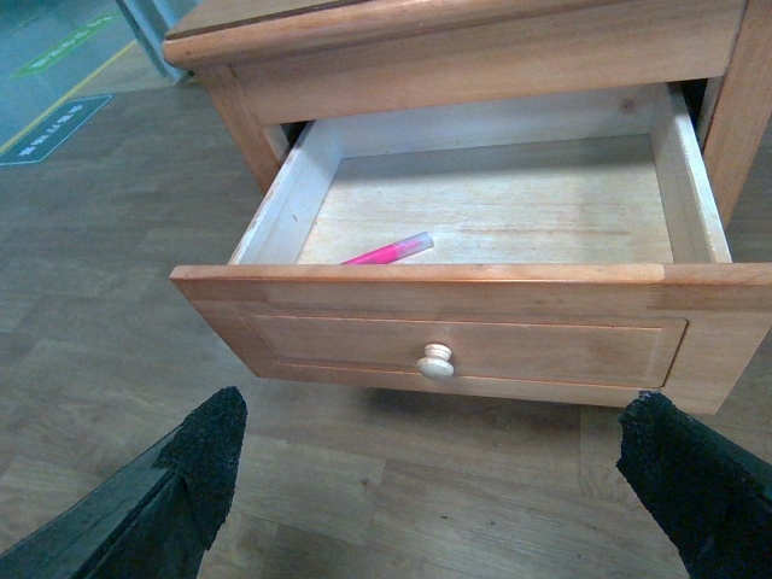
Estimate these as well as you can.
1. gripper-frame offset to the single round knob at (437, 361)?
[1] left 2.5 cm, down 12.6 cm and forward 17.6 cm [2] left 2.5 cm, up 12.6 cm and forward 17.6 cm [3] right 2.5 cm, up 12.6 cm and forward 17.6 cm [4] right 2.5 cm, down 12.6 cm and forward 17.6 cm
4
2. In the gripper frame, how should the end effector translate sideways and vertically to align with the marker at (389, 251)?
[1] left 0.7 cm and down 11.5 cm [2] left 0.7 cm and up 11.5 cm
1
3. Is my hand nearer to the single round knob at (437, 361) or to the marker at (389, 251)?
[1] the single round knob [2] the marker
1
